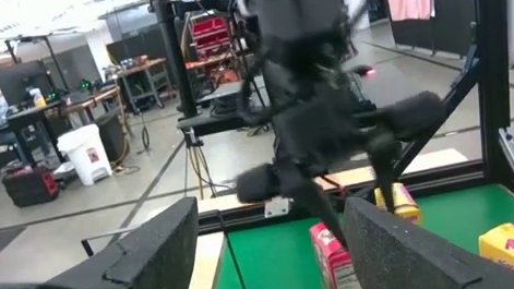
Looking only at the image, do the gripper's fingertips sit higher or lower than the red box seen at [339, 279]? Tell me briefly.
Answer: The gripper's fingertips are higher in the image.
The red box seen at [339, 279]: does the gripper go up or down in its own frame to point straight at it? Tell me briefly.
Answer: It's down.
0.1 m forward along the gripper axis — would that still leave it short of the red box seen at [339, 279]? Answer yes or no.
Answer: yes
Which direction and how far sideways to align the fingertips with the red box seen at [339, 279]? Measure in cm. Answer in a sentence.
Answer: Taken left-right from the claw, the red box seen at [339, 279] is located 10.7 cm to the right.
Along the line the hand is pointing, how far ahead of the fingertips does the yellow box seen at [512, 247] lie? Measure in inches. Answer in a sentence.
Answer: Along where the gripper points, the separation between its tips and the yellow box seen at [512, 247] is 7.6 in.
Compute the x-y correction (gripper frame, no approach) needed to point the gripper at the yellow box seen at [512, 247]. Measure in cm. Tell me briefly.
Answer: You'd move 25.4 cm to the right and 14.9 cm down.
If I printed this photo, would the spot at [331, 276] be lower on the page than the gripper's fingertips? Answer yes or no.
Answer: Yes.
